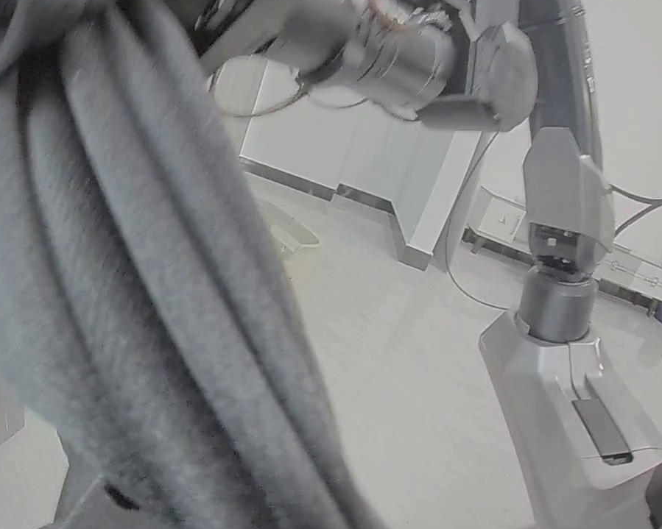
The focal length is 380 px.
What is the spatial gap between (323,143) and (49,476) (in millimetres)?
2420

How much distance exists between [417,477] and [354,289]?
0.81 metres

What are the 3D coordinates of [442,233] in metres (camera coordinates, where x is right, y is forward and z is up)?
(0.567, 2.000, 0.142)

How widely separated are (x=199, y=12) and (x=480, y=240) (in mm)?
2799

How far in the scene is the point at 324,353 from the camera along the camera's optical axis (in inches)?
42.64

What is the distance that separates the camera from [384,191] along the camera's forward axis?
9.034 feet

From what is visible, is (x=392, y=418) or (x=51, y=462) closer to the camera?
(x=51, y=462)

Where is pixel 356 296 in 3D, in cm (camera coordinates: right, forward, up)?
(9.6, 147.8, -11.8)

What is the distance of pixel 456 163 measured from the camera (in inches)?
70.87

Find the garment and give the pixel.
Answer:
(127,232)

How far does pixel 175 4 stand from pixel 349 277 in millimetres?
1516

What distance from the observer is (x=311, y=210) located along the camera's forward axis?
2.31 meters

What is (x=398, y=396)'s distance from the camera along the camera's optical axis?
1.03 metres

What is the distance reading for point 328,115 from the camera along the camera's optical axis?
244.6 cm

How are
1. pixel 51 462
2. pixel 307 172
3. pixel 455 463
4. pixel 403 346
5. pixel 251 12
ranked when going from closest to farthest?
1. pixel 251 12
2. pixel 51 462
3. pixel 455 463
4. pixel 403 346
5. pixel 307 172

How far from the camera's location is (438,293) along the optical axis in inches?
71.26

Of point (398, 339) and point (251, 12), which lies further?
point (398, 339)

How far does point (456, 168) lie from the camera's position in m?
1.81
